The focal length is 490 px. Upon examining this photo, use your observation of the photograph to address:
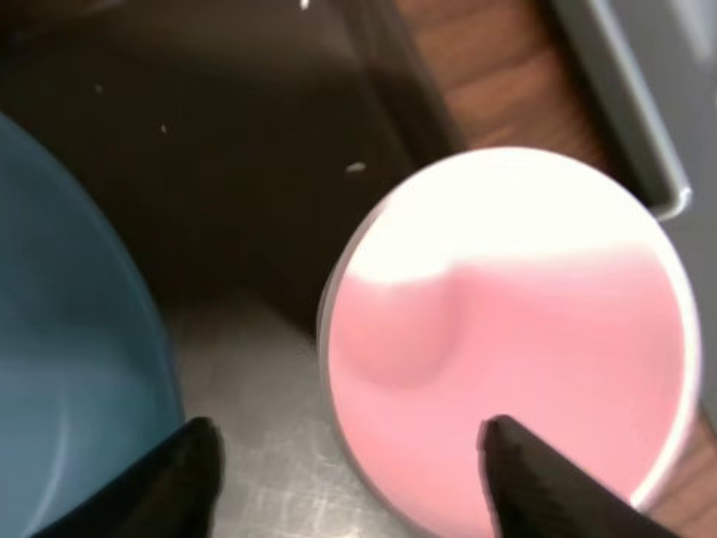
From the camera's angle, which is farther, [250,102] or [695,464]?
[695,464]

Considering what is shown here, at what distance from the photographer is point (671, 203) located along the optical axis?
167 millimetres

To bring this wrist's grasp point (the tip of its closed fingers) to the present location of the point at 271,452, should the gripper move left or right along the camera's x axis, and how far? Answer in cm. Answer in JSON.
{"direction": "left", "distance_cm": 2.6}

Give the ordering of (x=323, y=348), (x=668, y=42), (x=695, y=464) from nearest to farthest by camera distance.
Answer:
(x=323, y=348)
(x=668, y=42)
(x=695, y=464)

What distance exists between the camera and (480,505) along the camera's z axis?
9.4cm

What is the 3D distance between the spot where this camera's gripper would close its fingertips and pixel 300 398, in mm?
72

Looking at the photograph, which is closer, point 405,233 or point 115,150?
point 405,233

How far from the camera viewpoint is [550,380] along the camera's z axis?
0.11 m

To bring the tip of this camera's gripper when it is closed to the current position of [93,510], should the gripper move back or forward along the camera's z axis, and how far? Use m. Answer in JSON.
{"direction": "back", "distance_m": 0.037}

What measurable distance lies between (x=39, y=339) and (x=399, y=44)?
0.16 meters

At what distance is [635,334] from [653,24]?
3.96 inches

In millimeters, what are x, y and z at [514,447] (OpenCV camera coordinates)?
(25, 29, 80)

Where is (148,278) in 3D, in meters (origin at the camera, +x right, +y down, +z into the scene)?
(-0.068, 0.003, 0.156)

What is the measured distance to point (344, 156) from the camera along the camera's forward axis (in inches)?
6.73

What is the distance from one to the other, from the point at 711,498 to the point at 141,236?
24.5 centimetres

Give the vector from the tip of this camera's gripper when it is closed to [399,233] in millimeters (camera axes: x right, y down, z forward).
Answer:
(11, -41, -2)

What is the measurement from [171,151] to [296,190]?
43 mm

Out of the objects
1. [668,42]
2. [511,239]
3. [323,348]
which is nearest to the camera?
[323,348]

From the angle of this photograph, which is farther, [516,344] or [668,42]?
[668,42]

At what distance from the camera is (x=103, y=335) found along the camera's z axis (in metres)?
0.15

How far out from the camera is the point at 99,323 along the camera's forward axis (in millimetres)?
146

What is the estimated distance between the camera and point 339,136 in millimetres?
171

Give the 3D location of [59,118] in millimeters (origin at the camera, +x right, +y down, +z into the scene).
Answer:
(-96, -48, 152)

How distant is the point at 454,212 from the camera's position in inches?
3.93

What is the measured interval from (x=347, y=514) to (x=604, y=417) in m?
0.10

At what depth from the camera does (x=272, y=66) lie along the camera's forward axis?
0.17 m

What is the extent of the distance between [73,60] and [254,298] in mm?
96
